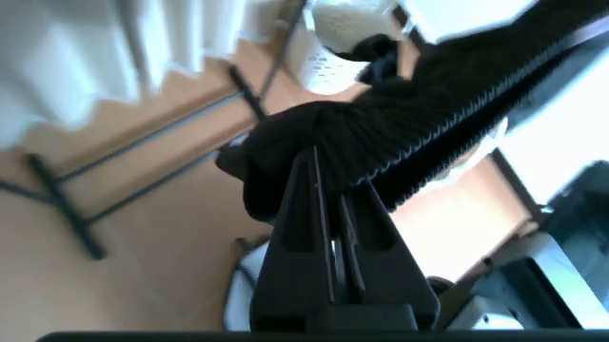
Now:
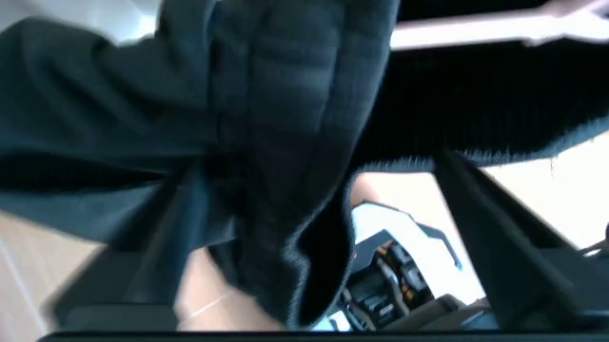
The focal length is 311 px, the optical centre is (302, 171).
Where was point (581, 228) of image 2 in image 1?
[469, 231]
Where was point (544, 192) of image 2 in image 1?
[441, 203]
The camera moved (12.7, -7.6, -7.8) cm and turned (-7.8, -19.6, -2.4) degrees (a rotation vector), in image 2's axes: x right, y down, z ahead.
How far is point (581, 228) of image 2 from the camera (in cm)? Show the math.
Match in image 1: (469, 231)
Lens distortion: small
With the camera's turn undone = (469, 231) rotated by (7.8, 19.6, 2.4) degrees = (636, 211)
Disparity in x = 636 - 581 = 55 px
Pixels from centre = 636 - 302 = 334 px
Depth = (focal length * move right - pixels from centre * move ahead) / disparity = (311 * 12.7 - 334 * (-7.8)) / 55 = (3949.7 - (-2605.2)) / 55 = 6554.9 / 55 = 119.2 cm
